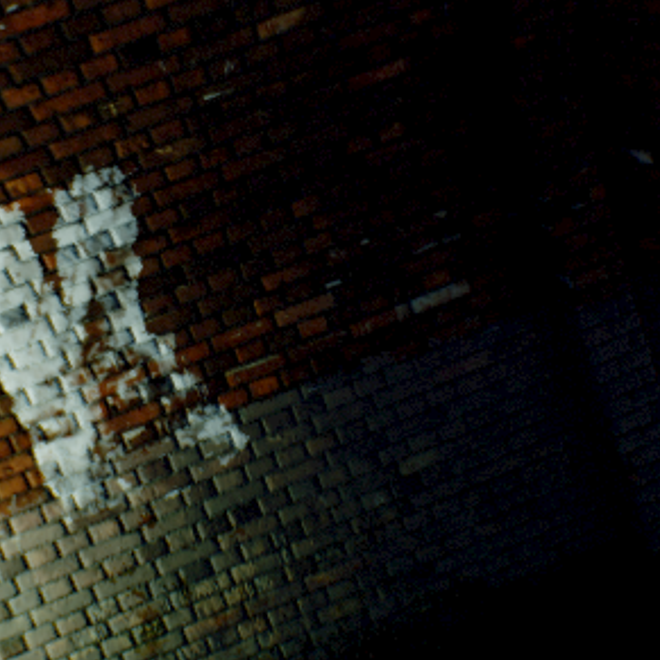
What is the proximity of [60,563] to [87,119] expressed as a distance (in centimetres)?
210

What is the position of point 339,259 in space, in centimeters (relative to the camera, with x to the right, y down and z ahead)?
(2, -34, 339)

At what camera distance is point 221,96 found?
9.36ft

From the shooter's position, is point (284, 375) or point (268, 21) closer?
point (268, 21)

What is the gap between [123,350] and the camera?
3274 mm

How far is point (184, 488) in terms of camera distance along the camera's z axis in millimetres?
3537

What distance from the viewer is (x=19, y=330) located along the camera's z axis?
3.11 meters

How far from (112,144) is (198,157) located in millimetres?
372

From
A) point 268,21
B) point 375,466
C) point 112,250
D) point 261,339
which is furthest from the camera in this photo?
point 375,466

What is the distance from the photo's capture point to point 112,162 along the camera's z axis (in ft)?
9.39

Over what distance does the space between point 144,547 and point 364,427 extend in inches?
46.9

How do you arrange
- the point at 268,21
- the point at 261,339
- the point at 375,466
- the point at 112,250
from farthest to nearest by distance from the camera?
the point at 375,466
the point at 261,339
the point at 112,250
the point at 268,21

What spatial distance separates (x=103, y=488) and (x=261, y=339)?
3.35ft

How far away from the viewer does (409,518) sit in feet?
12.6

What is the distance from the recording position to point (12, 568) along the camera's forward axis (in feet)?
11.3

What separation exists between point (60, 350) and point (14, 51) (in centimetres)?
136

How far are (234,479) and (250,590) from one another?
571 millimetres

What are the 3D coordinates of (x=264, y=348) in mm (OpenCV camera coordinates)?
(-334, 71, 3438)

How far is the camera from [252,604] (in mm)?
3761

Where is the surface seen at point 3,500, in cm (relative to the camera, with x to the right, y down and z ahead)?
(-153, 78, 335)

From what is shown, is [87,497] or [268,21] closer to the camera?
[268,21]

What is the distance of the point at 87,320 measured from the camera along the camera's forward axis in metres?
3.18

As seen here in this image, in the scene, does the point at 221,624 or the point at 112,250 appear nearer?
the point at 112,250
